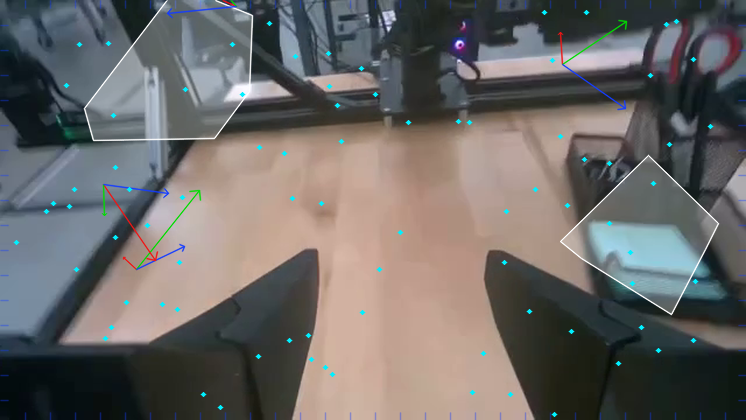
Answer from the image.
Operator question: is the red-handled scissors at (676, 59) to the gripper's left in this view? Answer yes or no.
no
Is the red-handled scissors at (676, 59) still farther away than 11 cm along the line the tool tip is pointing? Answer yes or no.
yes
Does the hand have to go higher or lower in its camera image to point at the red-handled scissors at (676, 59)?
The answer is up.
